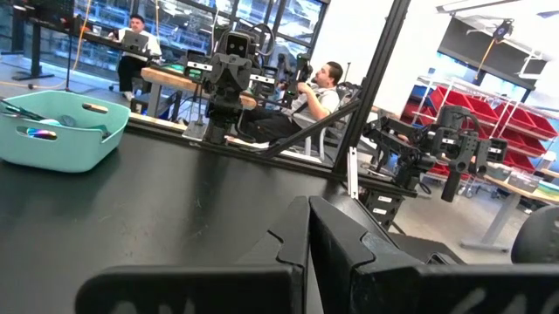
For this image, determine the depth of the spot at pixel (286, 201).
~56.6 cm
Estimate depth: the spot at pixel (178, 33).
~402.4 cm
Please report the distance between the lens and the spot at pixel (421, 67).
~421.1 cm
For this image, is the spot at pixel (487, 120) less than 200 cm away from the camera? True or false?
false
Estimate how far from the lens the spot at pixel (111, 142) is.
~49.9 cm
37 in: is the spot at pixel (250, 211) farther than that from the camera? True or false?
false
